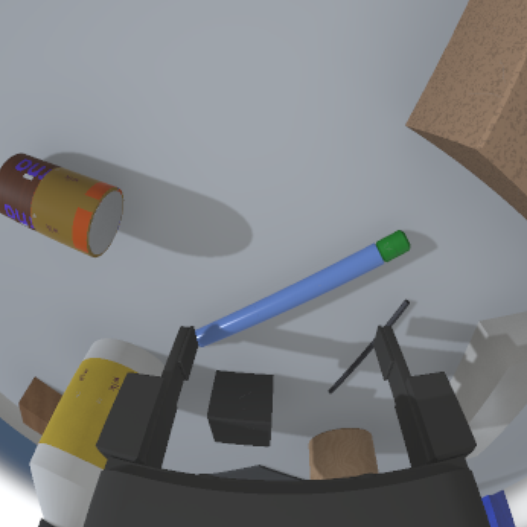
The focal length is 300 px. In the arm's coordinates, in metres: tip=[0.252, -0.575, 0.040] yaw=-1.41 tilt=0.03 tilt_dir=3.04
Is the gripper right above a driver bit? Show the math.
Driver bit: pixel (369, 348)
Where the gripper would land: (286, 321)
Error right in the image: about 0.040 m
Error up in the image: about -0.017 m
Image right, in the arm's axes = (cos(yaw), sin(yaw)) = (cos(-1.41), sin(-1.41)) = (0.160, -0.987)
Image up, in the arm's axes = (-sin(yaw), cos(yaw)) = (0.987, 0.160)
Move = error right * image right + error up * image up = 0.040 * (0.160, -0.987) + (-0.017) * (0.987, 0.160) = (-0.010, -0.042) m
Target = tip + move = (0.252, -0.575) + (-0.010, -0.042) = (0.242, -0.617) m
Distance to move = sqrt((-0.010)^2 + (-0.042)^2) = 0.043 m
Lined up (within 0.02 m)? 0.043 >= 0.02, so no
